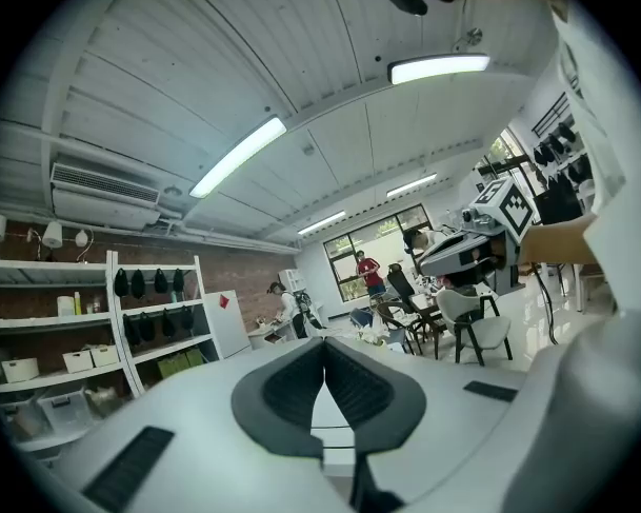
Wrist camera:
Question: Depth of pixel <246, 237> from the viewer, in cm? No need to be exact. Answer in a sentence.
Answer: Pixel <246, 237> appears at a camera distance of 403 centimeters.

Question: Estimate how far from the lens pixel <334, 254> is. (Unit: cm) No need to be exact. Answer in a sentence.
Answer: The camera sees pixel <334, 254> at a depth of 525 centimeters.

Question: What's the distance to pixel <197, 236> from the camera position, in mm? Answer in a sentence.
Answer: The depth of pixel <197, 236> is 2315 millimeters.

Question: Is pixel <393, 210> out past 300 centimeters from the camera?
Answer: Yes

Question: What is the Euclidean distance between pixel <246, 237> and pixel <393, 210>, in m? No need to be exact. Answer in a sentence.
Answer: In the real scene, pixel <246, 237> and pixel <393, 210> are separated by 4.47 meters, point to point.

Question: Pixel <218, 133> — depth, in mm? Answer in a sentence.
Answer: The distance between the lens and pixel <218, 133> is 1257 millimeters.

